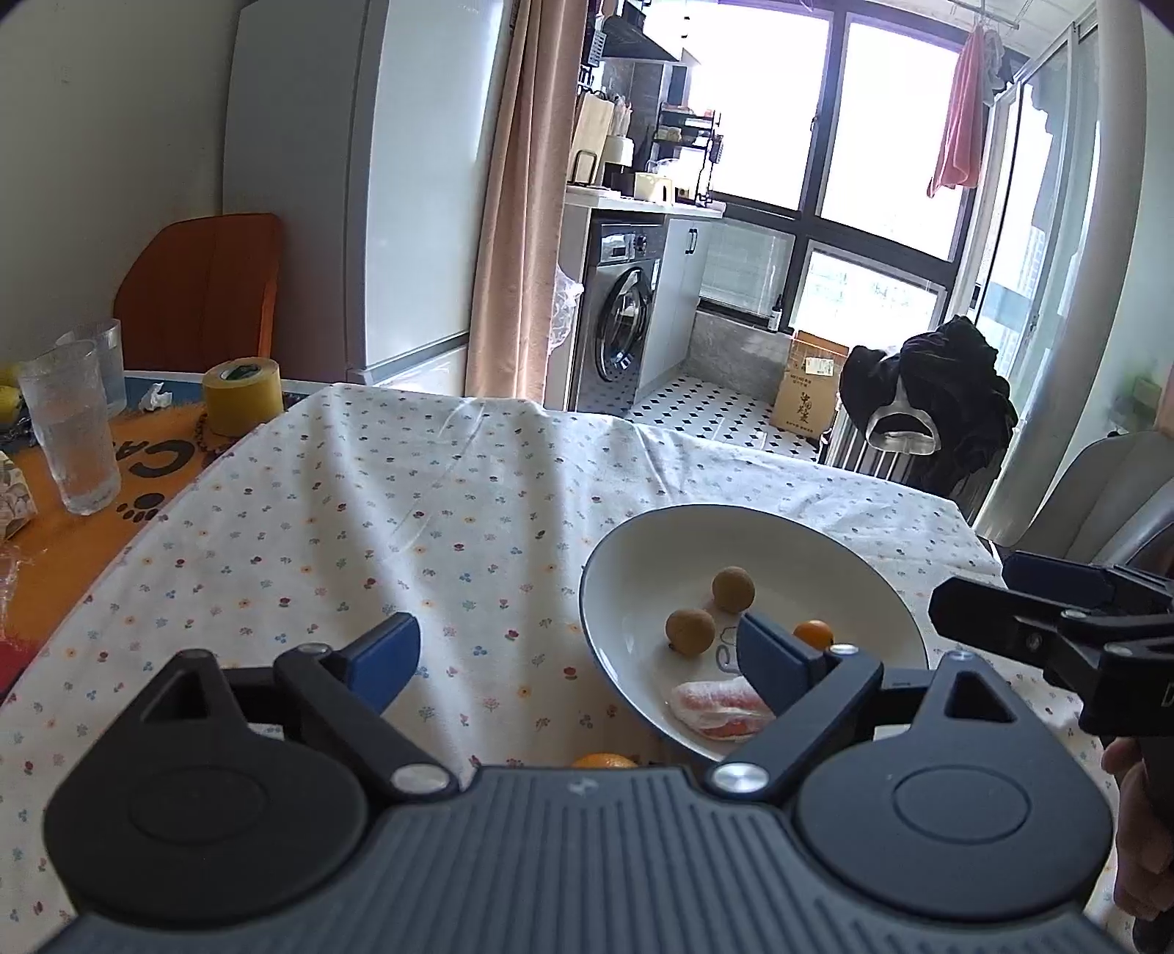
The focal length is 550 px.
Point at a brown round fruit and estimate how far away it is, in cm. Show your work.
Pixel: (690, 630)
Opposite edges: (665, 632), (715, 632)
Apparent size = 715 - 665 = 50 px
True size: about 2.7 cm
Distance = focal length * true size / apparent size = 550 * 2.7 / 50 = 29.7 cm
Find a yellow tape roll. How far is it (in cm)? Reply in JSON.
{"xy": [242, 392], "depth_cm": 41.5}
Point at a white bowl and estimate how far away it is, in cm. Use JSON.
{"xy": [658, 561], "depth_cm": 33.2}
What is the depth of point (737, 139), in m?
2.31
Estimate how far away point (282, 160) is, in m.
0.82
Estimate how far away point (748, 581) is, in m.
0.32
